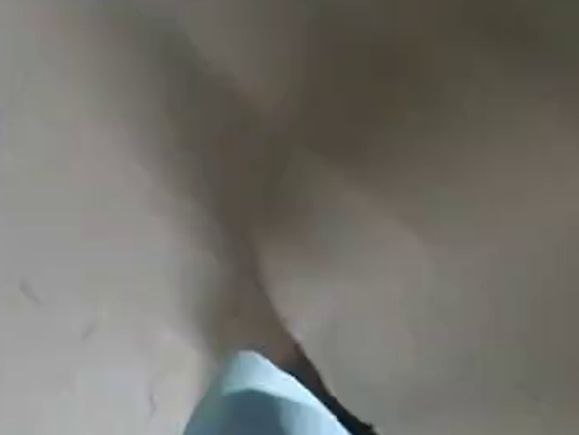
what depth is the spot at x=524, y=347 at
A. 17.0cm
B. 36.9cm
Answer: A. 17.0cm
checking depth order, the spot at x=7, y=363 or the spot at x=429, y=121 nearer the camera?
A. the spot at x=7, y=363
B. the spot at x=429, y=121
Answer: B. the spot at x=429, y=121
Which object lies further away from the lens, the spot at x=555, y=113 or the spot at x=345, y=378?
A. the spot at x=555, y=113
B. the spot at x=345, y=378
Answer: B. the spot at x=345, y=378
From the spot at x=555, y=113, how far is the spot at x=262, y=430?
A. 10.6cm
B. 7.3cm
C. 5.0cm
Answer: A. 10.6cm
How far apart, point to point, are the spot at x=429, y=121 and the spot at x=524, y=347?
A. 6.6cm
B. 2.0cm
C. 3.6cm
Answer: A. 6.6cm
